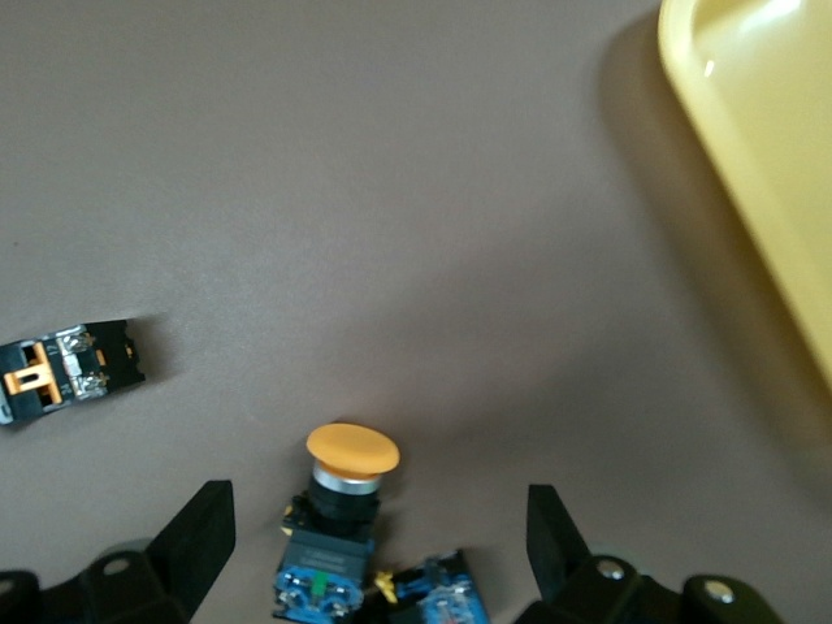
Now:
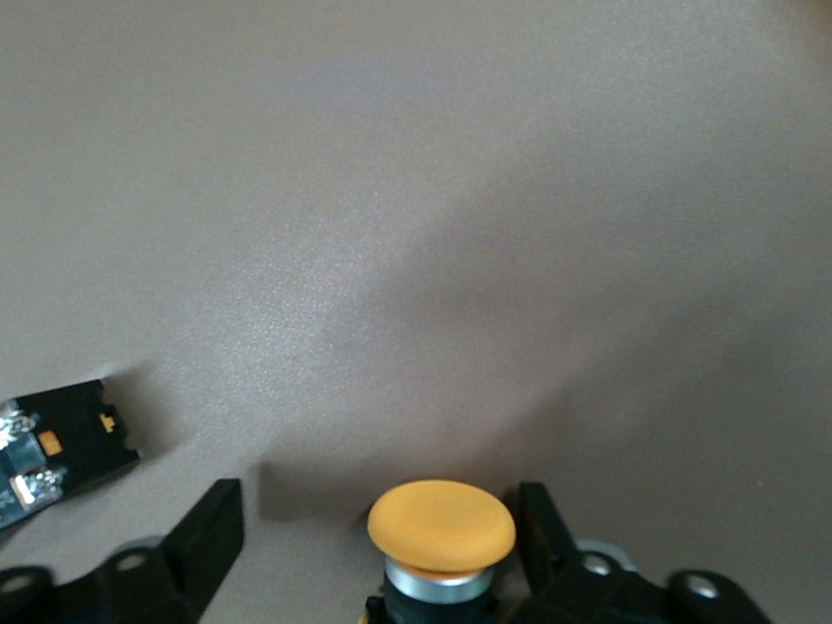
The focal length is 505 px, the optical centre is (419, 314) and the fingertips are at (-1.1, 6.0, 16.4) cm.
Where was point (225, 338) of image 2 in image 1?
[225, 307]
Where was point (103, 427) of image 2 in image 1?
[126, 353]
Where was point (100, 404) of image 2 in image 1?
[125, 337]
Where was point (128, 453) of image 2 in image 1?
[138, 374]
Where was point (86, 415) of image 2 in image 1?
[118, 343]
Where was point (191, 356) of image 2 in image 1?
[197, 315]
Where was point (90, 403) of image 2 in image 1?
[120, 335]
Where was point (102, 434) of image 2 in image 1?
[125, 358]
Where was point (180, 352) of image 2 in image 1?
[189, 311]
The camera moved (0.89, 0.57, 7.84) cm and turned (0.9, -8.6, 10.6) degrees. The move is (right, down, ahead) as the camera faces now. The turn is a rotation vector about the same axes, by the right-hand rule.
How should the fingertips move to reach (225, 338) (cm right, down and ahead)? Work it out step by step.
Same point in image 1: (225, 307)
Lens distortion: small
Corrected for the turn = (225, 307) rotated by (-0.9, 8.6, -10.6) degrees = (310, 342)
Parallax in x = 310 - 225 = 85 px
Pixels from centre = 310 - 419 = -109 px
Depth = (focal length * move right - pixels from centre * move ahead) / parallax = (505 * 0.89 - (-109) * 7.84) / 85 = (449.45 - (-854.56)) / 85 = 1304.01 / 85 = 15.3 cm
Right of the camera = (x - centre x) * depth / focal length = (225 - 419) * 15.3 / 505 = -5.9 cm
Down from the camera = (y - centre y) * depth / focal length = (338 - 314) * 15.3 / 505 = 0.7 cm
Offset = (right, down, depth) - fingertips = (-5.9, 0.7, 15.3) - (-1.1, 6.0, 16.4) = (-4.8, -5.3, -1.1) cm
Between the fingers? no
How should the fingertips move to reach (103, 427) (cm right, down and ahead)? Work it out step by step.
Same point in image 1: (126, 353)
Lens distortion: small
Corrected for the turn = (126, 353) rotated by (-0.9, 8.6, -10.6) degrees = (231, 401)
Parallax in x = 231 - 103 = 128 px
Pixels from centre = 231 - 419 = -188 px
Depth = (focal length * move right - pixels from centre * move ahead) / parallax = (505 * 0.89 - (-188) * 7.84) / 128 = (449.45 - (-1473.92)) / 128 = 1923.37 / 128 = 15.0 cm
Right of the camera = (x - centre x) * depth / focal length = (103 - 419) * 15.0 / 505 = -9.4 cm
Down from the camera = (y - centre y) * depth / focal length = (427 - 314) * 15.0 / 505 = 3.4 cm
Offset = (right, down, depth) - fingertips = (-9.4, 3.4, 15.0) - (-1.1, 6.0, 16.4) = (-8.3, -2.6, -1.4) cm
Between the fingers? no
